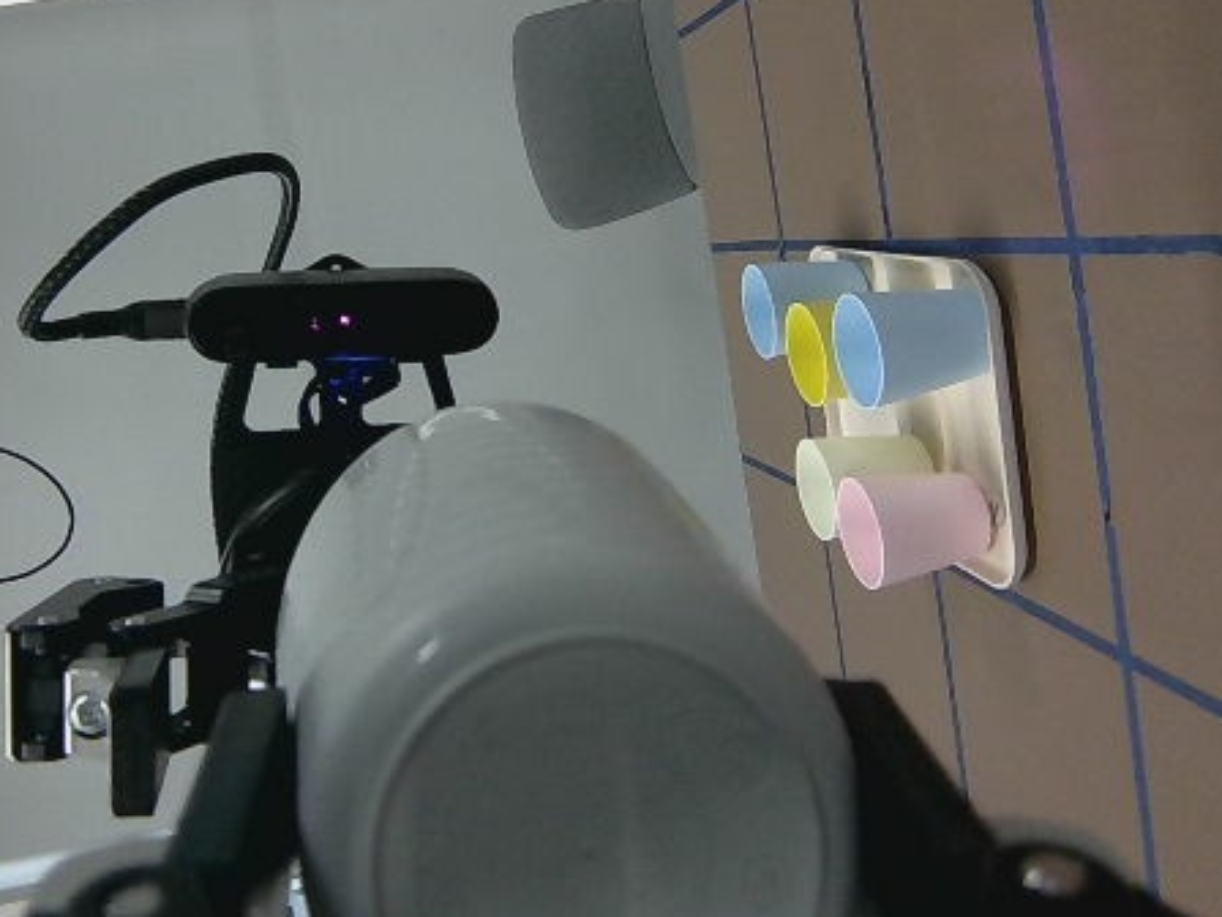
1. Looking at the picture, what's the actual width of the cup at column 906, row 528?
0.069 m
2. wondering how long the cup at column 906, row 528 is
0.100 m
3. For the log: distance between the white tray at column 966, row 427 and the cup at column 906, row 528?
0.086 m
